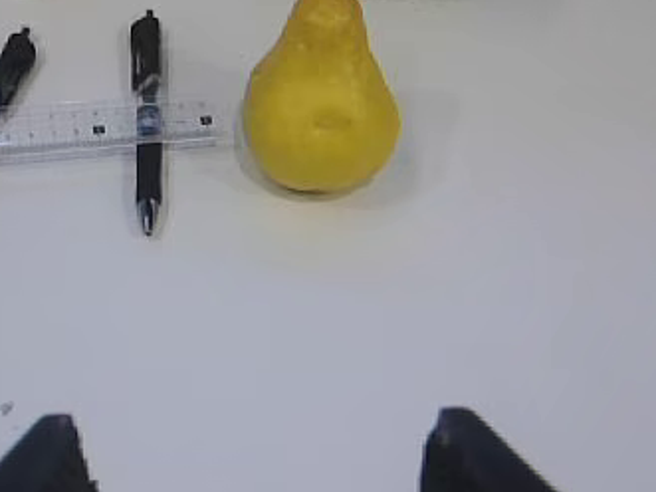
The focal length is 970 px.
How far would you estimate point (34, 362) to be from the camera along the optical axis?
371 mm

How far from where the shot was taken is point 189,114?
452 mm

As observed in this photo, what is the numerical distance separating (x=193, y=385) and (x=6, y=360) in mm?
73

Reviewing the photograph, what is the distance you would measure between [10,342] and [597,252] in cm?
25.9

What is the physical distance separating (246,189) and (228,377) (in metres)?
0.10

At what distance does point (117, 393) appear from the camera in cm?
36.9

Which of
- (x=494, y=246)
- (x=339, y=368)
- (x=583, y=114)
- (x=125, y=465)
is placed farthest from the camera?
(x=583, y=114)

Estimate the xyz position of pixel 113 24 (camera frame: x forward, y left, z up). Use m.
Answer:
(0.499, 0.111, 0.115)

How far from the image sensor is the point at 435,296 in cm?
42.1

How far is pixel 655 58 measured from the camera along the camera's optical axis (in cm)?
54.6

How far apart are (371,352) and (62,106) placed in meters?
0.18

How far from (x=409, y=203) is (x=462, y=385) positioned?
3.78 inches

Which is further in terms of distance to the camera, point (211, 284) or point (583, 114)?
point (583, 114)

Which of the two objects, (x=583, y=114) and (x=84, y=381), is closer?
(x=84, y=381)

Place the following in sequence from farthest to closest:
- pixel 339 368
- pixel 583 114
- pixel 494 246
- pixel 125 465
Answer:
pixel 583 114, pixel 494 246, pixel 339 368, pixel 125 465

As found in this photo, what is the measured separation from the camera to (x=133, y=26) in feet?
1.60

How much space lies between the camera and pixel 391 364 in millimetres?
397

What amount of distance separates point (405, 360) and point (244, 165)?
121mm

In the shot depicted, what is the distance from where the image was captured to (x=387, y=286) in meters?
0.42

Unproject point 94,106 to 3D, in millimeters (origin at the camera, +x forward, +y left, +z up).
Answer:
(447, 109, 65)

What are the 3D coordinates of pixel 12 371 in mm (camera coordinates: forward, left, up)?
(368, 121, -48)

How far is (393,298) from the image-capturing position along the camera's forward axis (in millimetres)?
417

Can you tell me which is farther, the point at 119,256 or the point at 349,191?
the point at 349,191
